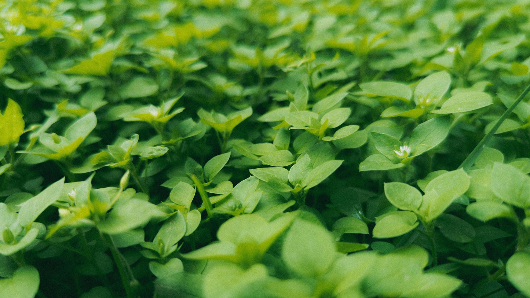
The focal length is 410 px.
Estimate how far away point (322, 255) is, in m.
0.090
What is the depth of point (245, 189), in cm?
12.7
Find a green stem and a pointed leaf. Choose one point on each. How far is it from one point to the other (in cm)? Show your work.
Green stem: at (203, 196), depth ~ 12.2 cm
Pointed leaf: at (464, 102), depth ~ 13.1 cm
Difference across the image ~ 8.6 cm
Depth difference = 13.1 - 12.2 = 0.9 cm
Distance = sqrt(difference across the image**2 + depth difference**2) = sqrt(8.6**2 + 0.9**2) = 8.6 cm
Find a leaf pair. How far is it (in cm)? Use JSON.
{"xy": [405, 150], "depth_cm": 12.7}
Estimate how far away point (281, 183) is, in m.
0.123
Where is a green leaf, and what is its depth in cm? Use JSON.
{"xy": [128, 216], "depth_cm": 10.5}
